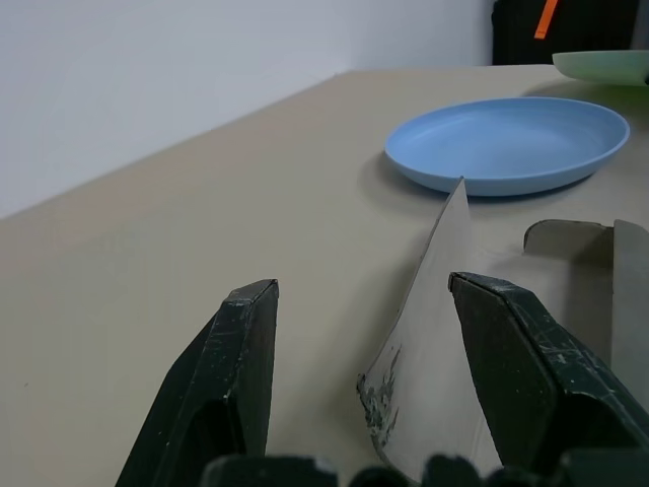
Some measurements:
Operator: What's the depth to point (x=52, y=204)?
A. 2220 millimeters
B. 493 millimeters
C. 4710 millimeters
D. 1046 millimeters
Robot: B.
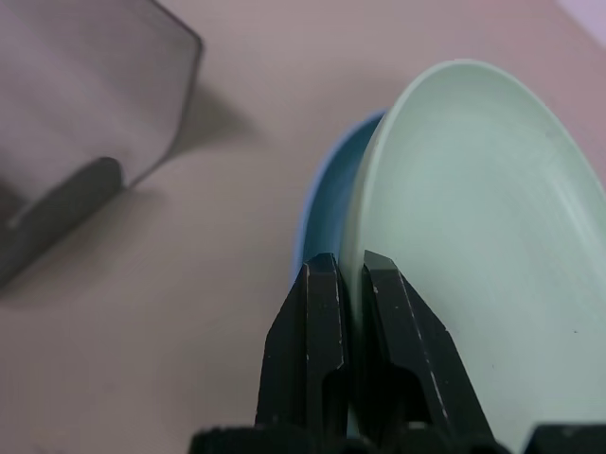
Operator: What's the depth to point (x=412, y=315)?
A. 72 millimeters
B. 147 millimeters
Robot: A.
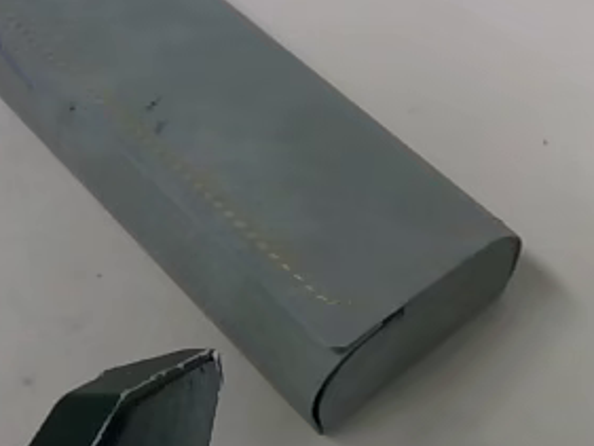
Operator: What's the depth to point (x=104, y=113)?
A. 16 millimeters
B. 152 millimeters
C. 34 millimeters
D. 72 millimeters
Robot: B.
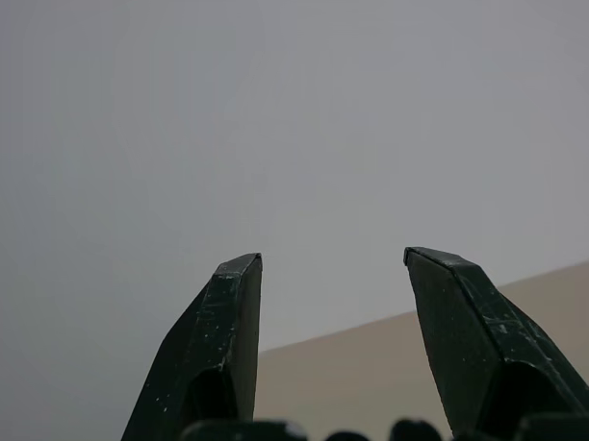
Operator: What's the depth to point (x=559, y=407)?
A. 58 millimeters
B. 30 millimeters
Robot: A.
